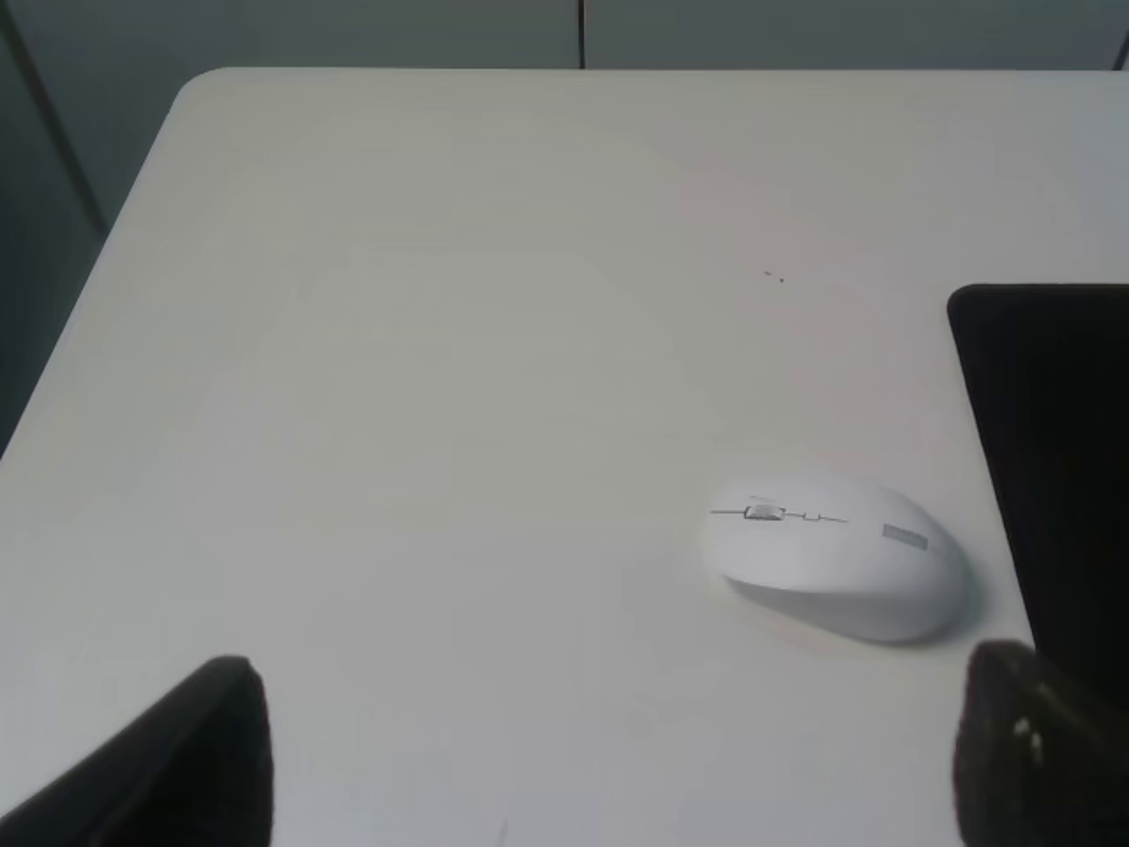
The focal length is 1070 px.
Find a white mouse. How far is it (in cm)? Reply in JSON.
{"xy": [833, 551], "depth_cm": 41.2}
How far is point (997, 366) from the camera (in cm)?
50.3
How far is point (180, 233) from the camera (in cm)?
58.7
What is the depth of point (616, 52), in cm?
77.4
